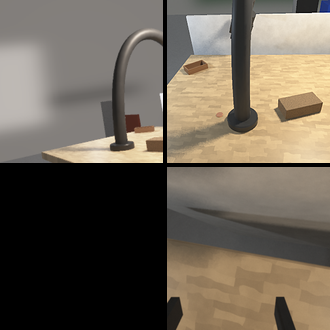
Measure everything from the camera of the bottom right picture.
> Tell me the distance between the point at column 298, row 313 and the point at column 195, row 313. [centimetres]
Just about 13.8 cm.
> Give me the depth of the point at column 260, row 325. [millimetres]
Around 186 mm.
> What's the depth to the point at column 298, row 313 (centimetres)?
Depth: 17.6 cm.
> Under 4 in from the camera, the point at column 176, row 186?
No.
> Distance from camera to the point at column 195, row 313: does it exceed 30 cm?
No.
